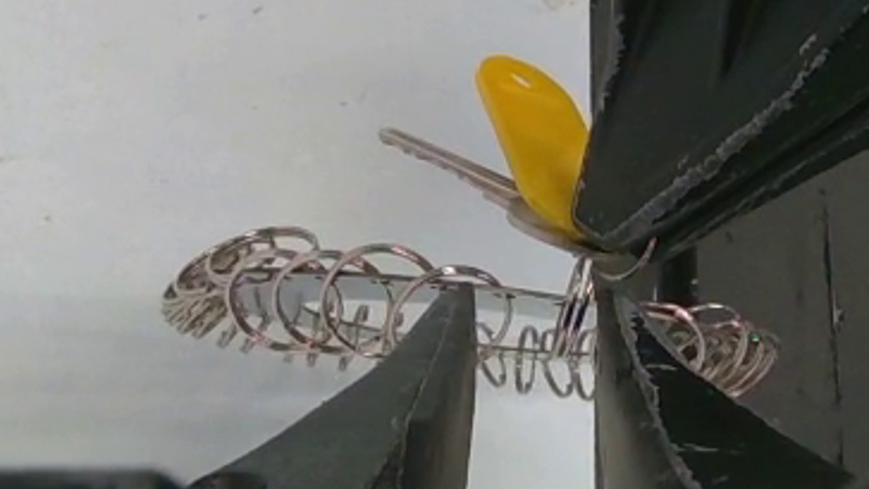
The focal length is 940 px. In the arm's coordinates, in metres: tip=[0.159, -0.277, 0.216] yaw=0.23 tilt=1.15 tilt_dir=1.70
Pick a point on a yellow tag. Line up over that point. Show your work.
Yellow tag: at (538, 122)
Spot straight below the gripper: (416, 383)
Gap right in the picture ≈ -0.001 m
Gap up in the picture ≈ 0.028 m
Picture right, in the arm's axes = (cos(yaw), sin(yaw)) = (cos(0.23), sin(0.23)) = (0.974, 0.228)
Picture up, in the arm's axes = (-sin(yaw), cos(yaw)) = (-0.228, 0.974)
Move = gap right × picture right + gap up × picture up = -0.001 × (0.974, 0.228) + 0.028 × (-0.228, 0.974) = (-0.007, 0.027) m
Target = tip + move = (0.159, -0.277) + (-0.007, 0.027) = (0.152, -0.250) m
Length of the move = √((-0.007)² + 0.027²) = 0.028 m
Already lined up (within 0.02 m)? 0.028 ≥ 0.02, so no
